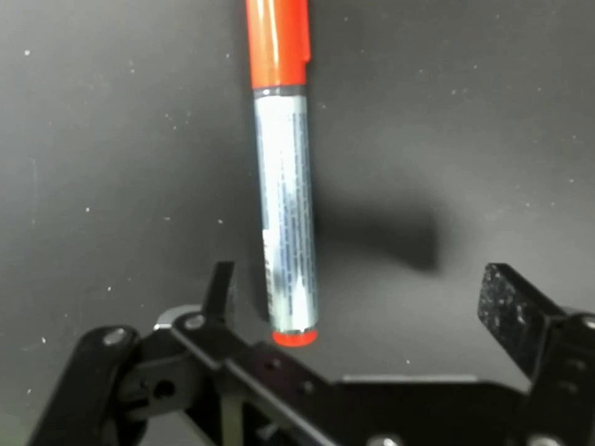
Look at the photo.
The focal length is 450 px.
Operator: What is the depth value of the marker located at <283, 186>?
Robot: Maybe 0.161m.
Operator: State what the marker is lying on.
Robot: The marker is lying on a dark, speckled surface.
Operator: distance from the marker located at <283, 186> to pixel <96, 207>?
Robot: Approximately 0.071m.
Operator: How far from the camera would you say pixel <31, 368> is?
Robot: I'd estimate 0.180m.
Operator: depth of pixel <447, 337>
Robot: About 0.198m from the camera.
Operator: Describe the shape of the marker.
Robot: The marker is long, thin and roughly cylindrical.
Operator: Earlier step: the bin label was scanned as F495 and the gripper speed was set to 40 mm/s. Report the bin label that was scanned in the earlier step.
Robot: The scanned bin label was F495.
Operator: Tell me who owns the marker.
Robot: I can't tell who owns the marker from the photo.
